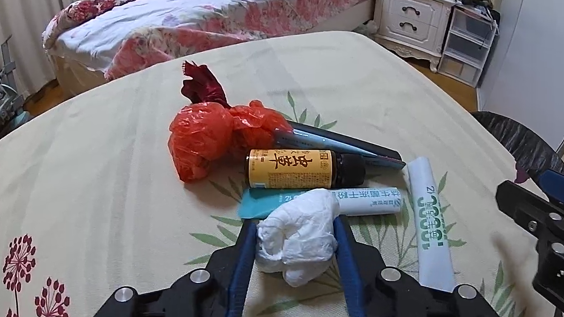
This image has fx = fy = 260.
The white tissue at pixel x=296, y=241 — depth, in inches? 4.1 in.
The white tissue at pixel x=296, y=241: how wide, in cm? 3.3 cm wide.
